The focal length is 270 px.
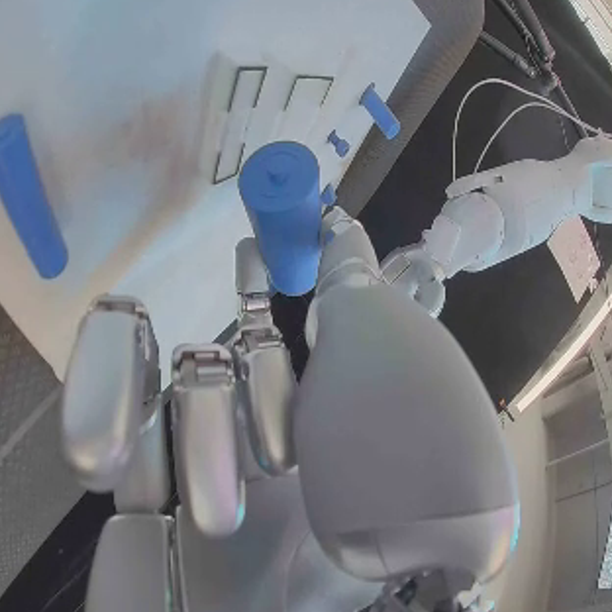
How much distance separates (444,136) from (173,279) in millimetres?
797

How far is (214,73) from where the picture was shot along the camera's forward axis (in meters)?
0.10

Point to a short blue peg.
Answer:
(283, 216)

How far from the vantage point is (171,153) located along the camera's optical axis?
108 millimetres

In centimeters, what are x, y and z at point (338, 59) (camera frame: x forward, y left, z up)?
(15.5, -2.2, 13.9)

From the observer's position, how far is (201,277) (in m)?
0.22

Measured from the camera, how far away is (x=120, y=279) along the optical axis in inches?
5.10

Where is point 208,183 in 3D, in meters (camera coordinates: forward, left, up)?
(0.146, 0.058, 0.059)

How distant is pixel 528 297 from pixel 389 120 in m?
1.10

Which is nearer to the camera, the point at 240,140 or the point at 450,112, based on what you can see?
the point at 240,140

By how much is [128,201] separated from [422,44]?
338 millimetres

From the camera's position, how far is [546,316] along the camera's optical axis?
85.7cm

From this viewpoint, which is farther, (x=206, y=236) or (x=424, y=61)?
(x=424, y=61)

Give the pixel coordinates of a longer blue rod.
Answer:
(22, 197)

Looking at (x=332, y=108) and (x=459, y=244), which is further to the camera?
(x=459, y=244)

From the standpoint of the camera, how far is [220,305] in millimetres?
307

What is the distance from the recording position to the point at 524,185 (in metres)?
0.29

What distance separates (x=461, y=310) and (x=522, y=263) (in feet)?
1.03

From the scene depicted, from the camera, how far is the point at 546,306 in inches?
33.50
